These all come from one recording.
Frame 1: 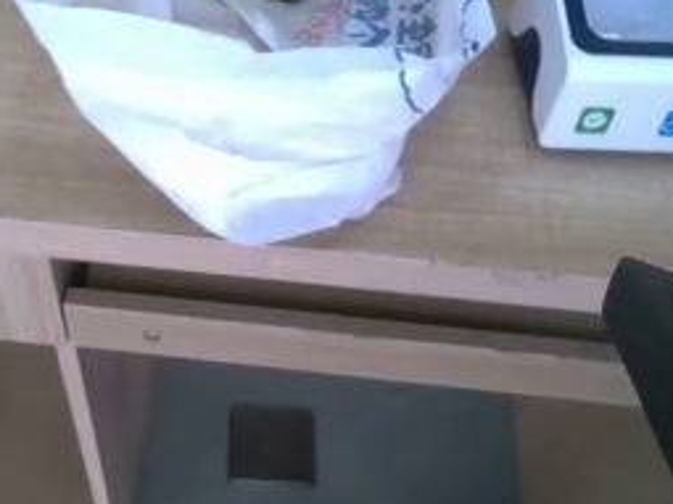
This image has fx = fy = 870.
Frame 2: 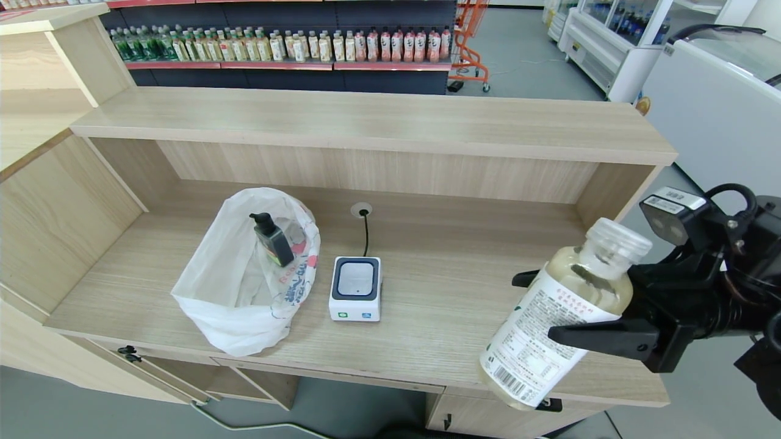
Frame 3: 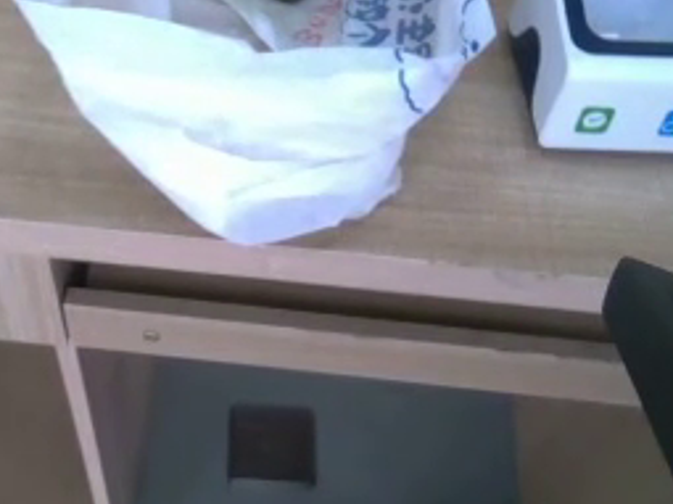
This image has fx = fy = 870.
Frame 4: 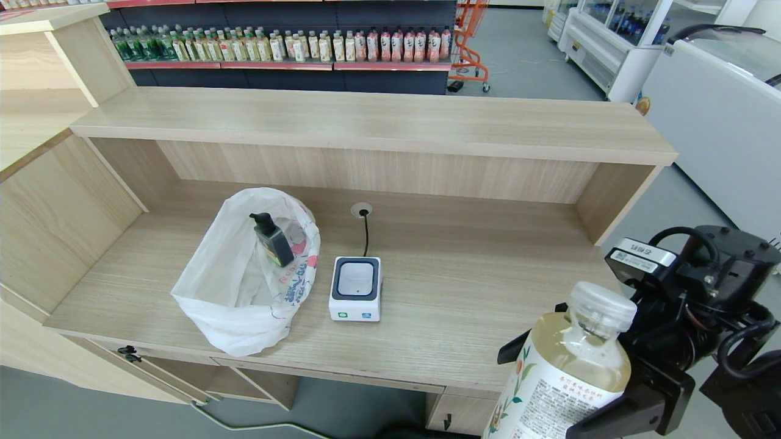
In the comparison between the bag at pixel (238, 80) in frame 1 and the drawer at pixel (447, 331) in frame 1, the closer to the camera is the bag.
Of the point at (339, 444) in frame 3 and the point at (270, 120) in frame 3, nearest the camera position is the point at (270, 120) in frame 3.
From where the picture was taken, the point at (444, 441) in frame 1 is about 119.5 cm away.
